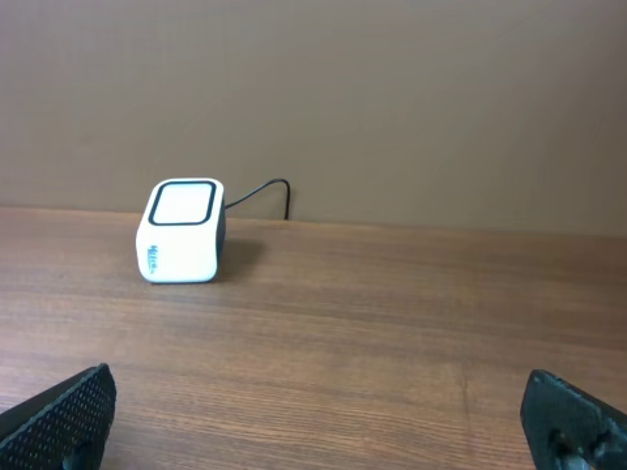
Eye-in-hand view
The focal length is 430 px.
- How far is the spot at (112, 78) located from the spot at (199, 406)?
[A] 484 millimetres
[B] 920 millimetres
- [A] 484 millimetres
- Determine whether the spot at (41, 248) is located at a distance greater than 200 millimetres from the camera.
[A] No
[B] Yes
- [B] Yes
- How much distance separates the camera from the spot at (199, 406)?
[A] 597 millimetres
[B] 326 millimetres
[C] 1095 millimetres
- [B] 326 millimetres
- Find the depth of the spot at (56, 156).
[A] 663 millimetres
[B] 2751 millimetres
[C] 1351 millimetres
- [A] 663 millimetres
- How far is the spot at (482, 270) from me, looking through this camera?
[A] 263 millimetres
[B] 509 millimetres
[C] 136 millimetres
- [B] 509 millimetres
- Check whether the spot at (188, 303) lies at a greater depth than the spot at (112, 78).
[A] No
[B] Yes
- [A] No
